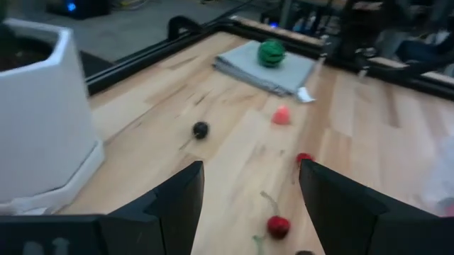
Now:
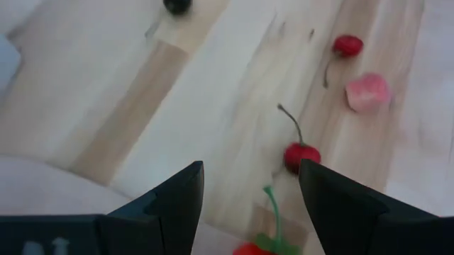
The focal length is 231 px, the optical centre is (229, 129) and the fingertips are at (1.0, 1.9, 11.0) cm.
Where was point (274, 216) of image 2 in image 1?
out of view
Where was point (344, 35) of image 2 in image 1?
[302, 152]
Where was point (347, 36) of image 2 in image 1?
[304, 153]
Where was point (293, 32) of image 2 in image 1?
[269, 151]
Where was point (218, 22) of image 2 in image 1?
[224, 144]
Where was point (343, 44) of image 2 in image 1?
[301, 158]
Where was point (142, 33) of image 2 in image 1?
[178, 148]
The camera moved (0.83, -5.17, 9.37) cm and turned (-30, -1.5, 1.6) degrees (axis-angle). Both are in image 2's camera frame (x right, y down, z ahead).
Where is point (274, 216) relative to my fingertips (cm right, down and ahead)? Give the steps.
Match in image 1: out of view, so can't triangulate
Depth ≈ 15.1 cm
Right of the camera = (x - centre x) * depth / focal length = (274 - 229) * 15.1 / 231 = 2.9 cm
Down from the camera = (y - centre y) * depth / focal length = (216 - 129) * 15.1 / 231 = 5.7 cm
From the fingertips = (right, down, depth) - fingertips = (2.9, 5.7, 15.1) - (1.0, 1.9, 11.0) = (1.9, 3.8, 4.1) cm
Would closing now pinch that exact spot? no
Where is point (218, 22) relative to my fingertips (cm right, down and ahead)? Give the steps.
Match in image 1: (224, 144)
Lens distortion: small, but the parallax is too slight for a reliable depth
Depth ≈ 20.0 cm
Right of the camera = (x - centre x) * depth / focal length = (218 - 229) * 20.0 / 231 = -1.0 cm
Down from the camera = (y - centre y) * depth / focal length = (22 - 129) * 20.0 / 231 = -9.3 cm
From the fingertips = (right, down, depth) - fingertips = (-1.0, -9.3, 20.0) - (1.0, 1.9, 11.0) = (-2.0, -11.2, 9.0) cm
Would closing now pinch that exact spot? no
